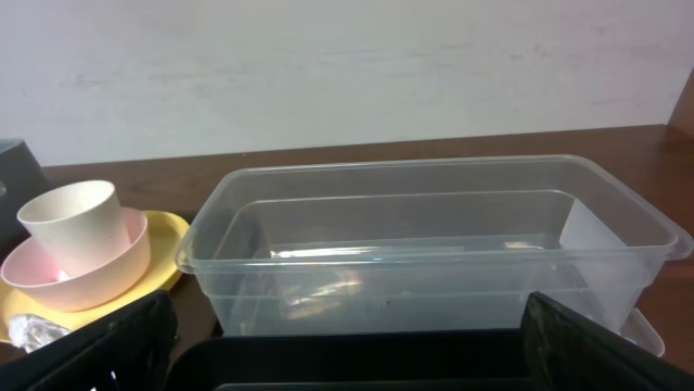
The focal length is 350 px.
Distance of the pale pink bowl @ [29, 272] from the gripper fingertips (cm)? roughly 35.3cm
